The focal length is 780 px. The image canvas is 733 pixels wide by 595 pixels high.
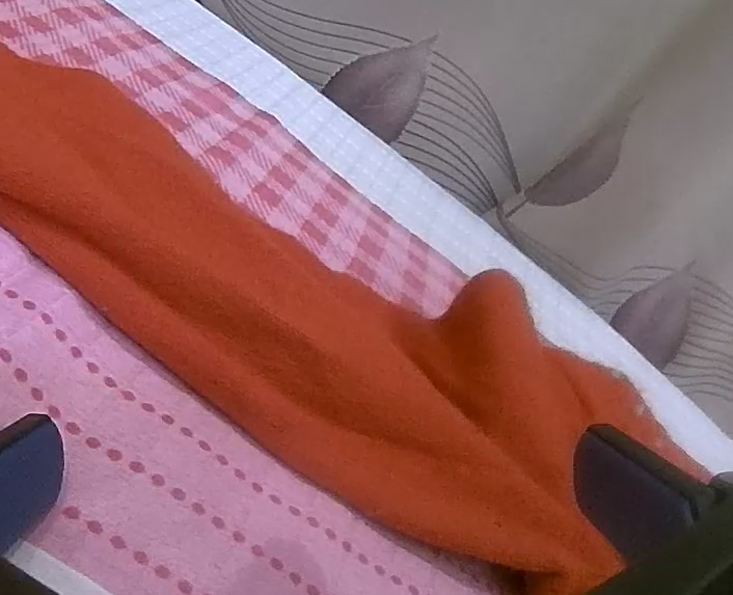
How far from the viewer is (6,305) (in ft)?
0.611

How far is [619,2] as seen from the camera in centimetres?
46.9

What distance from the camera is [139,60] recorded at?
14.40 inches

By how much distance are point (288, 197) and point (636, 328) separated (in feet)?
1.035

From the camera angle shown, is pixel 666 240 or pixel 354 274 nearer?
pixel 354 274

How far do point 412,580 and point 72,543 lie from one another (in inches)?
3.90

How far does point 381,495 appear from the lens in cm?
21.8

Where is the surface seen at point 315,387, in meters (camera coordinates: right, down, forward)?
(-0.015, 0.026, 0.226)

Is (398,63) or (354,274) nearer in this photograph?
(354,274)

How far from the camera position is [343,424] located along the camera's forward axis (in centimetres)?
22.8

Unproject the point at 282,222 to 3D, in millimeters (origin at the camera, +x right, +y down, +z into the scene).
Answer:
(-36, -32, 329)

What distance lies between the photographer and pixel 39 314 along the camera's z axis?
19.3 centimetres

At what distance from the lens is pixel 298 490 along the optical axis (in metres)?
0.209

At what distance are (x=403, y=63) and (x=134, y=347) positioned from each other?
0.368 m

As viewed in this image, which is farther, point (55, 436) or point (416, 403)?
point (416, 403)

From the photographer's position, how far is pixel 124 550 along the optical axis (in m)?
0.157

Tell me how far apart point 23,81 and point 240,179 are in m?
0.110

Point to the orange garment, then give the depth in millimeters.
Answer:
(166, 185), 251 millimeters
